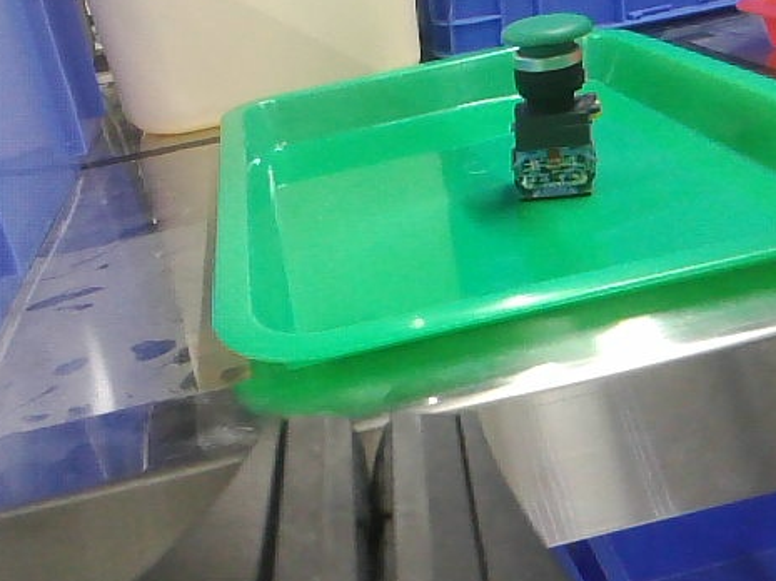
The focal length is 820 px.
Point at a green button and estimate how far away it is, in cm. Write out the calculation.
Position in the image: (543, 35)
Opposite edges: (503, 35), (583, 35)
Size in the image = 583 − 503 = 80 px
True size ≈ 3.3 cm
Distance from the camera = focal length × true size / size in the image = 820 × 3.3 / 80 = 33.8 cm
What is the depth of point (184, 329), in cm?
32.9
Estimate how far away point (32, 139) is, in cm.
45.3
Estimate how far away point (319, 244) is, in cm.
38.1
